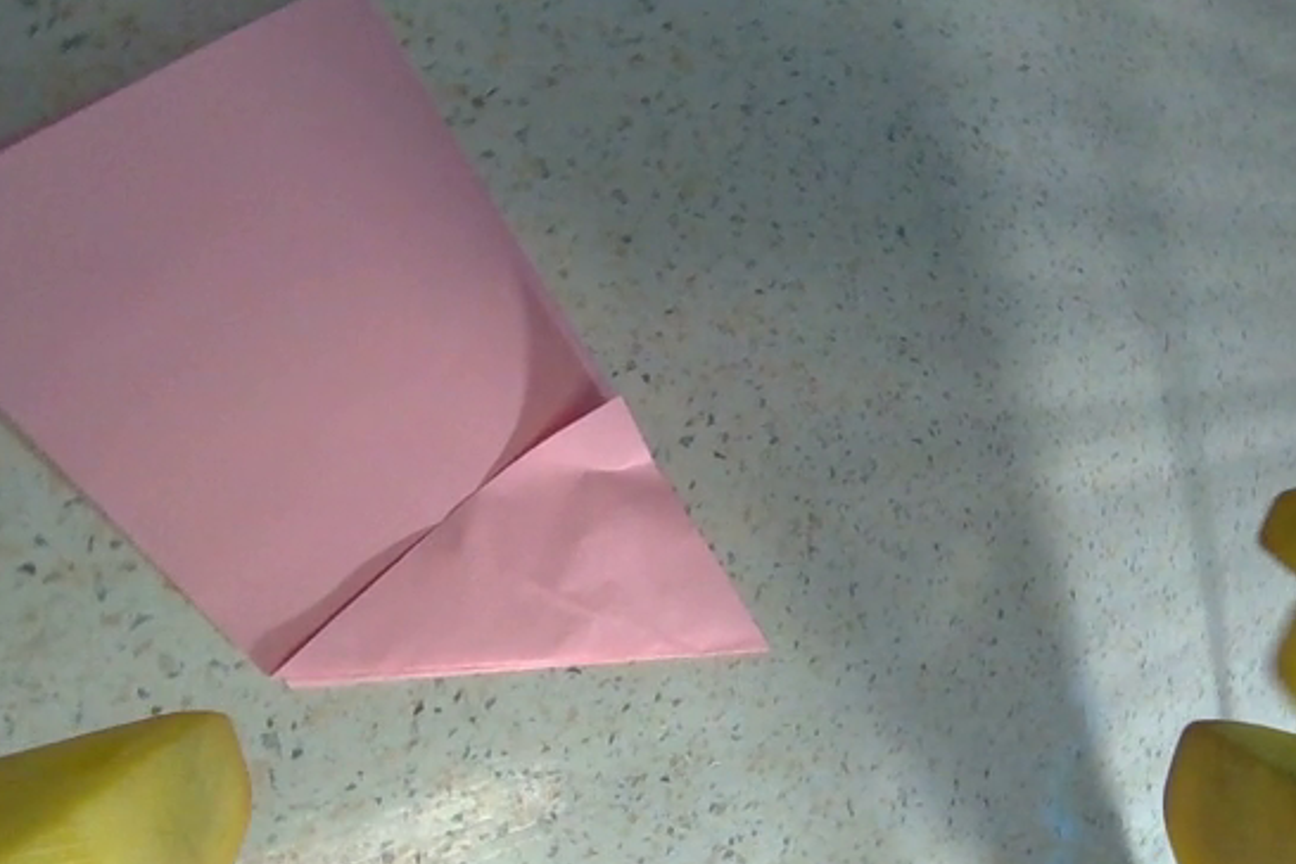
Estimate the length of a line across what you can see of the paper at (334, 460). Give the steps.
True size ≈ 13.3 cm
Edges: (107, 100), (467, 671)
Apparent size = √((467 − 107)² + (671 − 100)²) = 675 px
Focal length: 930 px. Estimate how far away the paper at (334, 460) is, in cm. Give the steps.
Distance = focal length × true size ÷ apparent size = 930 × 13.3 ÷ 675 = 18.3 cm
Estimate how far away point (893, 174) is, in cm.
29.9
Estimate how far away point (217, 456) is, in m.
0.176
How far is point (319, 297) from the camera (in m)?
0.187
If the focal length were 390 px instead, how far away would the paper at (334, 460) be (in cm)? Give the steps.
Distance = focal length × true size ÷ apparent size = 390 × 13.3 ÷ 675 = 7.7 cm
